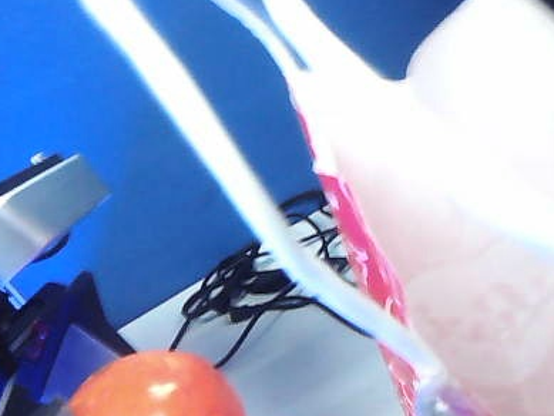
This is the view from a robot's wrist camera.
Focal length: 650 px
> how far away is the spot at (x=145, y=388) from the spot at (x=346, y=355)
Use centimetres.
24.6 centimetres.
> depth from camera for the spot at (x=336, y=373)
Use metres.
0.469 metres.
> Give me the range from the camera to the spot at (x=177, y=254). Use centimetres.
62.2 centimetres.
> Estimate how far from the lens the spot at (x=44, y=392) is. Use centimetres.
30.7 centimetres.
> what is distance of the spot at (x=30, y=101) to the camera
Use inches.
20.6 inches.
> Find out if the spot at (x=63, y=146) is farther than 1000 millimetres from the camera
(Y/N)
N.
